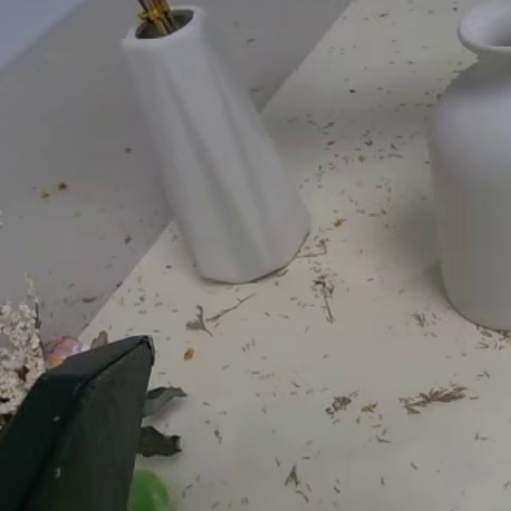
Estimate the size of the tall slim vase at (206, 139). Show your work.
Actual size ≈ 13.5 cm
Edge pixels: (160, 37), (267, 273)
Size in the image = √((267 - 160)² + (273 - 37)²) = 259 px
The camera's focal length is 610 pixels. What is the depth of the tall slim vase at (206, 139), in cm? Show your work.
Depth = focal length × actual size / size in the image = 610 × 13.5 / 259 = 31.8 cm
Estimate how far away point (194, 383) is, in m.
0.32
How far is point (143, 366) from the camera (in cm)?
9.9
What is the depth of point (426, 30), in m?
0.51
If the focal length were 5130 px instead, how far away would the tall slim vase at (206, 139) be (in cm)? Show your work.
Depth = focal length × actual size / size in the image = 5130 × 13.5 / 259 = 267.4 cm
